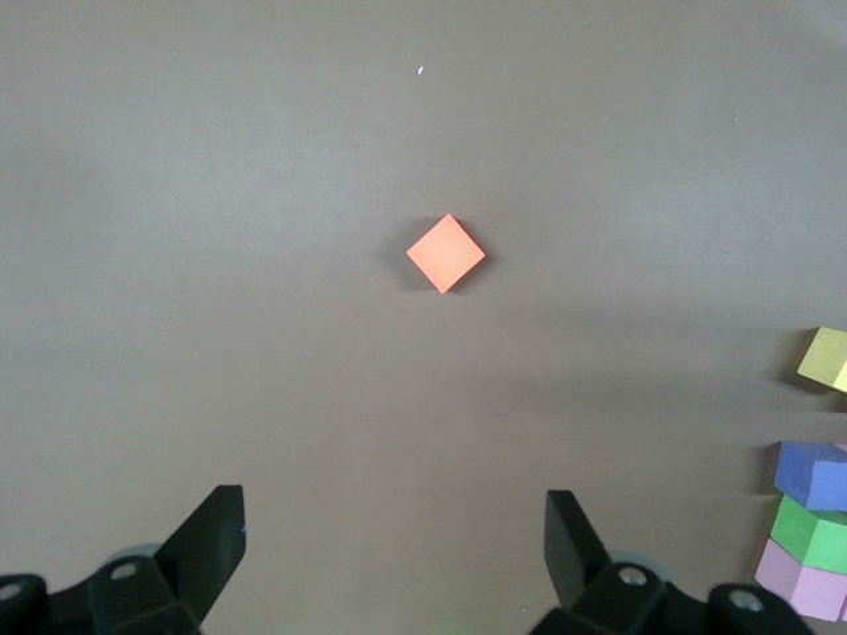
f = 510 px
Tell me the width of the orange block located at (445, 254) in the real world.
6.0cm
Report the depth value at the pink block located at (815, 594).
60.5cm
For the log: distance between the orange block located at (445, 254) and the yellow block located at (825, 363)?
45.6cm
